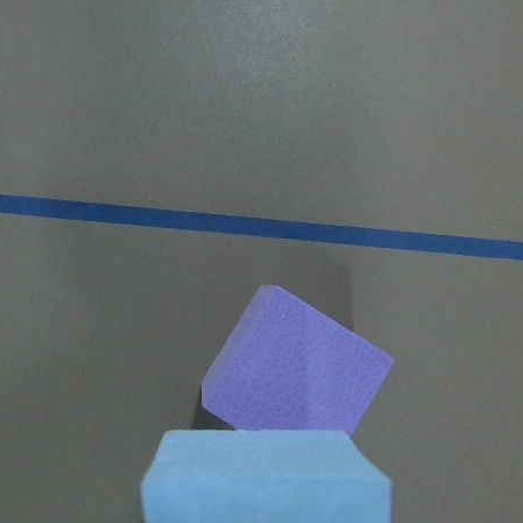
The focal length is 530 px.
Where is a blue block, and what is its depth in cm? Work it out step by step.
Position in the image: (206, 476)
Endpoints: (145, 476), (385, 476)
Size in pixels = 385 - 145 = 240 px
Physical size ~ 5.8 cm
Distance = focal length * physical size / size in pixels = 530 * 5.8 / 240 = 12.8 cm
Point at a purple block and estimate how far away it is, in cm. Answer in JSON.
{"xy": [290, 368], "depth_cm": 22.8}
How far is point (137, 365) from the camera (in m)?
0.284
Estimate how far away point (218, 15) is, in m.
0.298
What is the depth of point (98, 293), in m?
0.286
